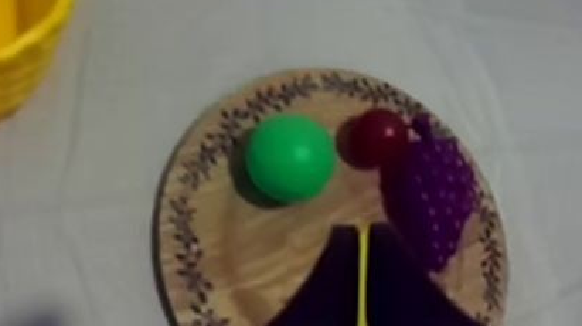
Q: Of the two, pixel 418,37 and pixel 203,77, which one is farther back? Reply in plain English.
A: Pixel 418,37 is the more distant one.
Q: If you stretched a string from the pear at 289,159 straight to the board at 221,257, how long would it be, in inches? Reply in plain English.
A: ~3.6 in
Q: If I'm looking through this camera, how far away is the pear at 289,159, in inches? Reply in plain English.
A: Approximately 16.2 in.
